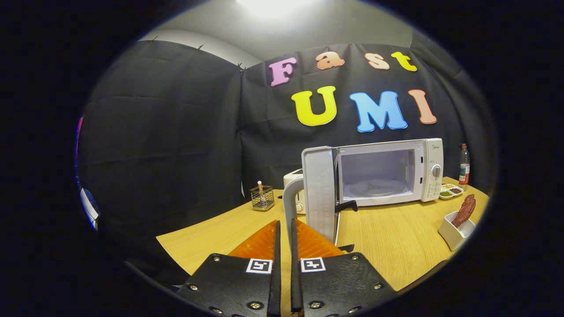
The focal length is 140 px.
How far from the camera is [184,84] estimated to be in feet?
2.23

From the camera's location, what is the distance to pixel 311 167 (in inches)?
5.37

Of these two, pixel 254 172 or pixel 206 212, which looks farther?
pixel 254 172

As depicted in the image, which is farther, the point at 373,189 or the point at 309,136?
the point at 309,136

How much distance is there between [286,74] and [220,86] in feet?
1.85

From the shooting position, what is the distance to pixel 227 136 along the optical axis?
996 mm

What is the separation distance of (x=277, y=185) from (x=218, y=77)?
116.6 centimetres

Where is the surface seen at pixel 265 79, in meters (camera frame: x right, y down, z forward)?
(-0.185, -0.859, 1.054)

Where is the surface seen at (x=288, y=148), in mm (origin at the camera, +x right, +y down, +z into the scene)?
(13, -127, 992)

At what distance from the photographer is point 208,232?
388 millimetres

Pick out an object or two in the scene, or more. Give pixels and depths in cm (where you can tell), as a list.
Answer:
- bare glass turntable (374, 186)
- white microwave (396, 174): 51.4 cm
- white square bowl (455, 235)
- reddish-brown strip (465, 211)
- wooden table (396, 246)
- wire holder (262, 198)

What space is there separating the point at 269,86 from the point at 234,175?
875 millimetres

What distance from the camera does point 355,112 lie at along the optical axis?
797 millimetres

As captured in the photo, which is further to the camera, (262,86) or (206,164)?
(262,86)

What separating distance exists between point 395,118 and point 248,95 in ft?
3.76

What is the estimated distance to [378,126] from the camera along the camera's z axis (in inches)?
29.03

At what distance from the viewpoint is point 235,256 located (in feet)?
0.24

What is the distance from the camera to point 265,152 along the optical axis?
3.467 ft
